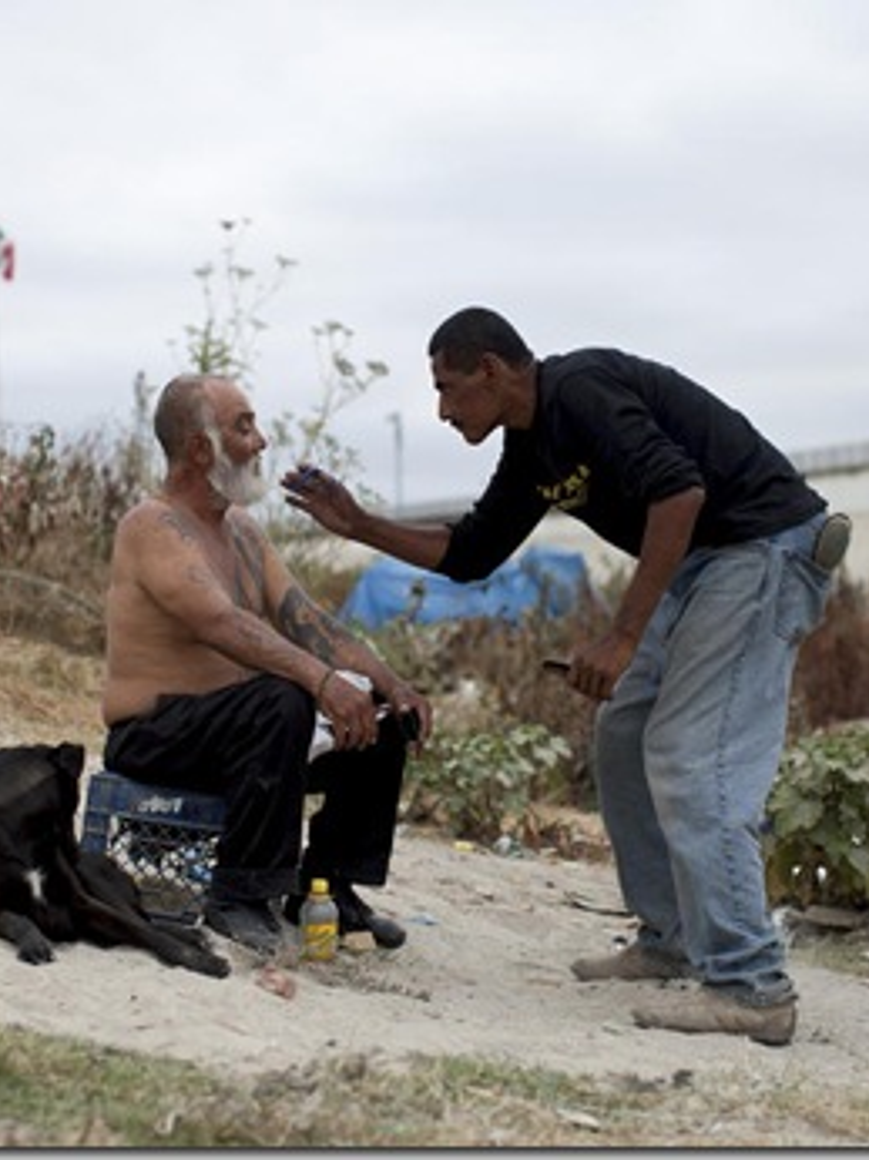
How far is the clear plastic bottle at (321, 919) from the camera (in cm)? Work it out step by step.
Edges: (319, 878), (319, 961)
Real size ≈ 24.0 cm
Apparent size = 961 - 878 = 83 px
Focal length ≈ 2220 px
Distance from the camera = focal length · real size / apparent size = 2220 · 24.0 / 83 = 641.9 cm
